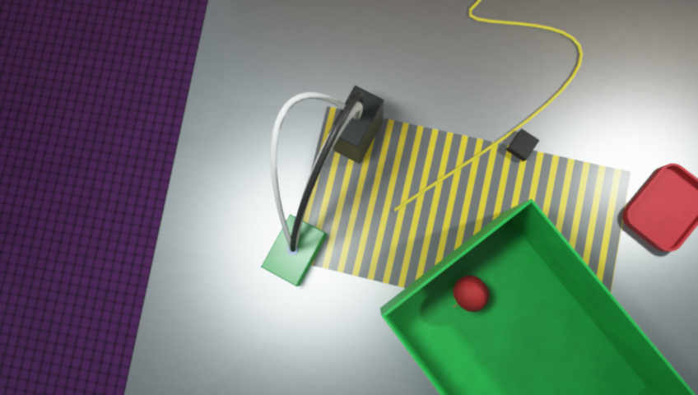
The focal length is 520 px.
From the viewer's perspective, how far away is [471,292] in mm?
897

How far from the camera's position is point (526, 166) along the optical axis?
3.255ft

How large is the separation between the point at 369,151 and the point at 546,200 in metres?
0.350

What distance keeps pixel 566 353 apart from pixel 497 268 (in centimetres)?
19.3

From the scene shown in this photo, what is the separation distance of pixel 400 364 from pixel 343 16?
0.694 meters

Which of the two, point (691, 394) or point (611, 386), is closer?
point (691, 394)

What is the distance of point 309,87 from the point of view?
103.6cm

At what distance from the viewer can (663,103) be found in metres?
0.998

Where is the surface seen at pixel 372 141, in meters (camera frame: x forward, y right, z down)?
(1.009, 0.046, -0.110)

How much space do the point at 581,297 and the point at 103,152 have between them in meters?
1.471

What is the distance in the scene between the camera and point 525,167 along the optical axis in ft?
3.254

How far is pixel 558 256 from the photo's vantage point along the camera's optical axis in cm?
87.2

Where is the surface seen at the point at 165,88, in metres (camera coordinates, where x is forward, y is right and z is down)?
(1.703, -0.607, -0.360)

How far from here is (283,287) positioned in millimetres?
982

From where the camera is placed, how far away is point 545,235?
861 millimetres

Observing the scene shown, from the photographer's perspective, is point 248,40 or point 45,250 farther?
point 45,250

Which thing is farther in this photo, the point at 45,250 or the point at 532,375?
the point at 45,250
